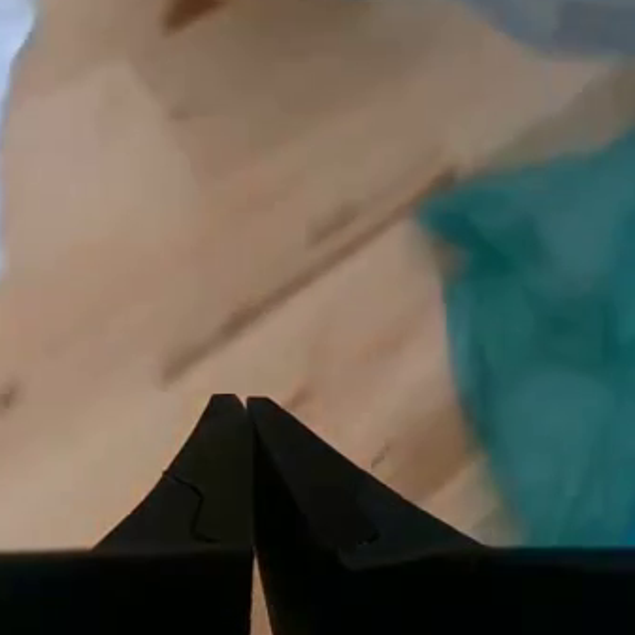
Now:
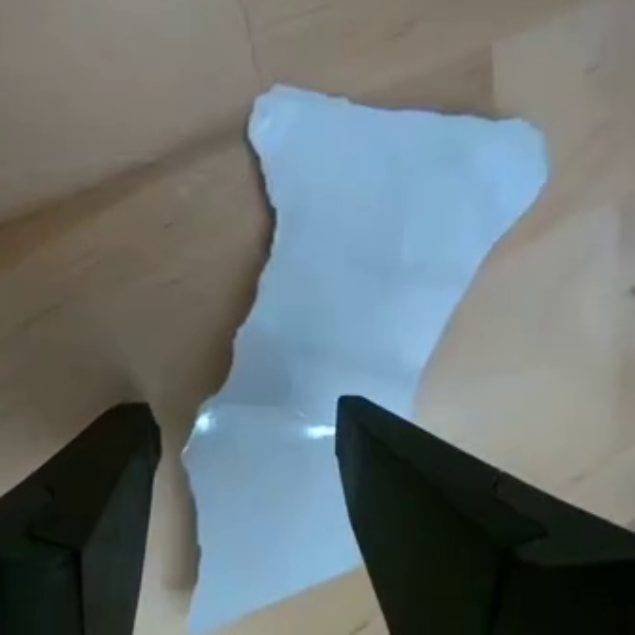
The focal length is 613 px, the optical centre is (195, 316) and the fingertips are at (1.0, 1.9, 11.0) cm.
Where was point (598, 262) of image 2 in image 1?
[131, 98]
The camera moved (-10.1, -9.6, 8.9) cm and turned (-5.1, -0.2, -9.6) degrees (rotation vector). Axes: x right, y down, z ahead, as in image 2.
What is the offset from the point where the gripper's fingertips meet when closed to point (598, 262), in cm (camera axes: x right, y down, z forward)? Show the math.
Match in image 1: (131, 98)
Lens distortion: small
Without the rotation = (131, 98) rotated by (5.1, 0.2, 9.6) degrees = (174, 27)
Shift in x = 174 - 598 = -424 px
Pixels from centre = 174 - 195 = -21 px
Depth = (focal length * move right - pixels from centre * move ahead) / shift = (613 * (-10.1) - (-21) * 8.9) / (-424) = (-6191.3 - (-186.9)) / (-424) = -6004.4 / (-424) = 14.2 cm
Right of the camera ≈ 9.5 cm
Down from the camera ≈ -1.3 cm
From the fingertips = (right, down, depth) - fingertips = (9.5, -1.3, 14.2) - (1.0, 1.9, 11.0) = (8.5, -3.2, 3.2) cm
Would closing now pinch that exact spot? no
